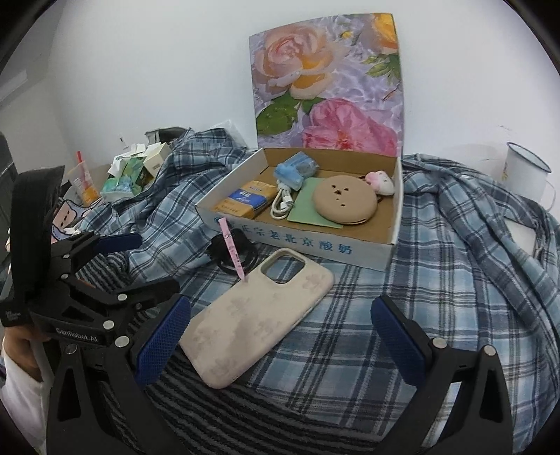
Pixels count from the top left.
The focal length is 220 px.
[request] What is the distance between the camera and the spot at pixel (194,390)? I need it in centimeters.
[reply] Somewhere near 12.4 centimeters.
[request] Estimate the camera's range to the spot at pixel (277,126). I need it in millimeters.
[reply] About 401 millimeters.
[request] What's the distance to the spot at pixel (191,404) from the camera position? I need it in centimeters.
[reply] I'd estimate 11.6 centimeters.
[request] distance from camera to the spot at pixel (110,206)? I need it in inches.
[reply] Its depth is about 15.4 inches.
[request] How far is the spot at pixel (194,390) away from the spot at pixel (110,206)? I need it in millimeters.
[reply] Just about 465 millimeters.
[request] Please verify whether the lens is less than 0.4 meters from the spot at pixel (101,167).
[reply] No.
